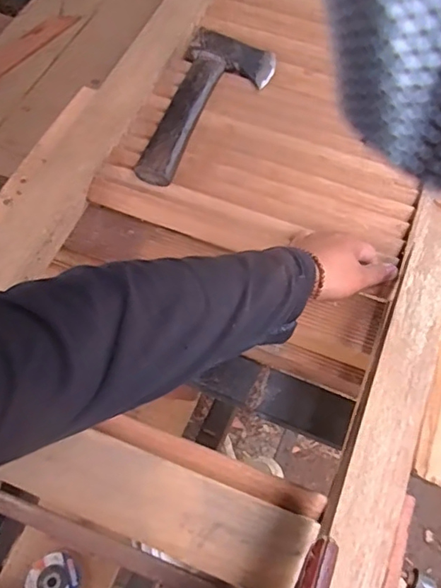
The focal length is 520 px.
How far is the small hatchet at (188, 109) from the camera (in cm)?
67.1
